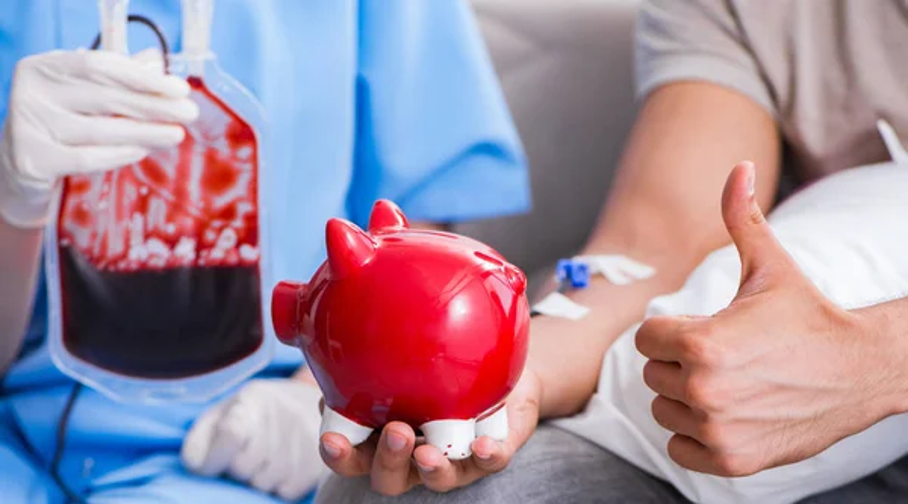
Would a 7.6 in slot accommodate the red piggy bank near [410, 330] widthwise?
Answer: yes
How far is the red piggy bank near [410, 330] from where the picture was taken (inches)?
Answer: The depth of the red piggy bank near [410, 330] is 28.9 in.
